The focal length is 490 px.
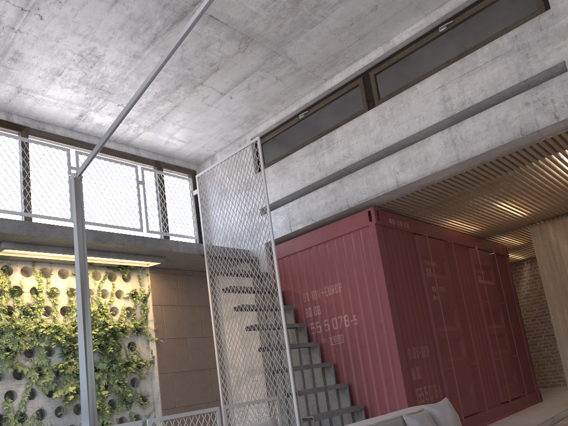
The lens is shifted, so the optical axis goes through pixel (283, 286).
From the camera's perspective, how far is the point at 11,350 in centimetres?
588

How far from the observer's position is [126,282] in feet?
23.4

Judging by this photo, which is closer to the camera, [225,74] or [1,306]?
[1,306]

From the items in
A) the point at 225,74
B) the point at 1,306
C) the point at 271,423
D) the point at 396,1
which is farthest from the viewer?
the point at 225,74

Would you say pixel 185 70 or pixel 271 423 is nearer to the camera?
pixel 271 423

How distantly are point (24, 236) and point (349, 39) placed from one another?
444 centimetres

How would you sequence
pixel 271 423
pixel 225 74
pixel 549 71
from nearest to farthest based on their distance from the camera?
pixel 271 423
pixel 549 71
pixel 225 74

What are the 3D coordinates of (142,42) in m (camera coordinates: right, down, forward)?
(-1.61, -2.76, 5.51)

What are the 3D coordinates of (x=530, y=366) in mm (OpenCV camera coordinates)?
(4685, 1525, 9263)

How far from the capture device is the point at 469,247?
27.8 feet

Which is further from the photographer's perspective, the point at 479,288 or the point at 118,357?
the point at 479,288

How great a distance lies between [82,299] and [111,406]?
4054 millimetres

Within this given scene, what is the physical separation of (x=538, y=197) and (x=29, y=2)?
6.78 m

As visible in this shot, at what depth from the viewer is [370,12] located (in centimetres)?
555

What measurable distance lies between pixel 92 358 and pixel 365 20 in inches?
193

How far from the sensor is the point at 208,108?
7001mm

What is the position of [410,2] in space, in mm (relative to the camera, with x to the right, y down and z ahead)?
(1428, -3198, 5481)

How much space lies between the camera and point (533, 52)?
16.1 feet

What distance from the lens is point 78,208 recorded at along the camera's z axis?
322 cm

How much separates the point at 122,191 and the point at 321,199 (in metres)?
3.09

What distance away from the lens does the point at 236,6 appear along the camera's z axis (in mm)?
5178

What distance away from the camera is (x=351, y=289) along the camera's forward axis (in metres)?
6.45

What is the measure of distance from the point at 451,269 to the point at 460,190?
1.73 m
